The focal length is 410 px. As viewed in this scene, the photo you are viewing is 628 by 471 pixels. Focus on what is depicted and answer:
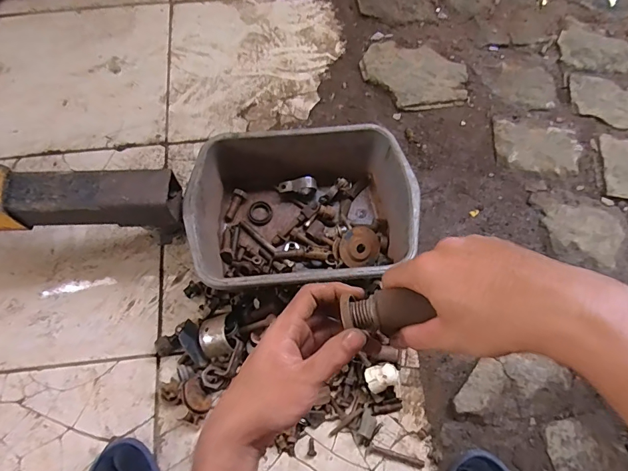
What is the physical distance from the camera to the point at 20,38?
90.8cm

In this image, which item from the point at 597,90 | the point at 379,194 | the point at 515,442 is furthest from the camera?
the point at 597,90

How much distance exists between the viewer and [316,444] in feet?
1.96

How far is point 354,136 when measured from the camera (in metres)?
0.69

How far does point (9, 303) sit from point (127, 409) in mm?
272

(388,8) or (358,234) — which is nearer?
(358,234)

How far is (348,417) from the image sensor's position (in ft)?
2.00

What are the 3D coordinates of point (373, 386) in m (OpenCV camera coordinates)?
(0.085, 0.217, 0.594)

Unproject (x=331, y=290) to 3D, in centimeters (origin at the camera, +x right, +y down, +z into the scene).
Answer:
(1.4, 4.3, 32.5)

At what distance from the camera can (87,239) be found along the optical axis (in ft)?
2.39

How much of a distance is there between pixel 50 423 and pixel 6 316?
193 mm

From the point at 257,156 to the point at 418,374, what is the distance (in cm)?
43.9

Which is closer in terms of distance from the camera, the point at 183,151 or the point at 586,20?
the point at 183,151

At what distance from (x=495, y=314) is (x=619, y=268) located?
0.64 meters

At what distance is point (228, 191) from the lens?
741mm

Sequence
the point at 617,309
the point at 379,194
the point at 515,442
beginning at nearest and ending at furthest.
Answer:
the point at 617,309 < the point at 515,442 < the point at 379,194

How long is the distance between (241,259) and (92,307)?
252 mm

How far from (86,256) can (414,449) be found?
0.61 metres

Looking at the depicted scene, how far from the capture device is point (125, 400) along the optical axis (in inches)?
24.30

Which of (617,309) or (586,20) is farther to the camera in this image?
(586,20)

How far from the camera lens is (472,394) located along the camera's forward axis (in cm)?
60.6

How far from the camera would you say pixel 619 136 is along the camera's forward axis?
2.663 ft

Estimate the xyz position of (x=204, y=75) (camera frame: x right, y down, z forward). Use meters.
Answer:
(-0.230, -0.336, 0.869)
